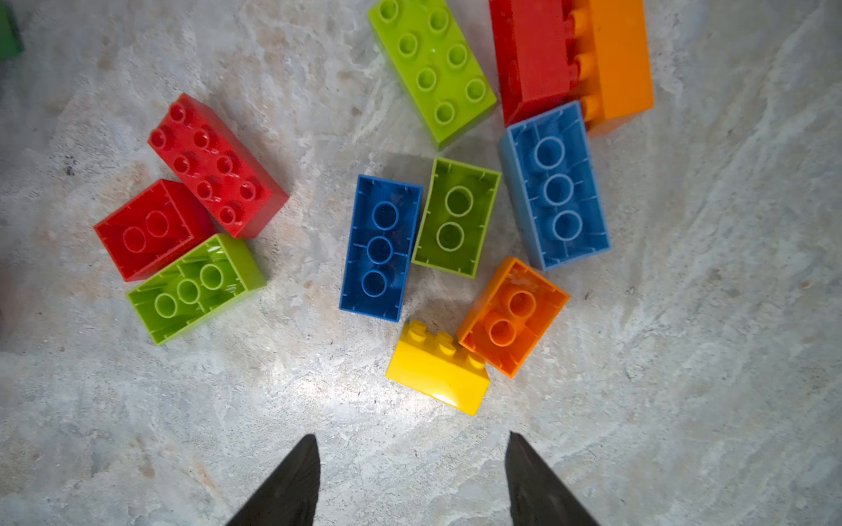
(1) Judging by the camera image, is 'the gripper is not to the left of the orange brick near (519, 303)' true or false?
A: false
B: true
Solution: A: false
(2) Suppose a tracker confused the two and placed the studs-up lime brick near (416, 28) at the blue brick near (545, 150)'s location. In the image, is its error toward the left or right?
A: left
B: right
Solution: B: right
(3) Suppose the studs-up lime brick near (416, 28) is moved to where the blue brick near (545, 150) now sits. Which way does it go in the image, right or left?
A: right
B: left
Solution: A: right
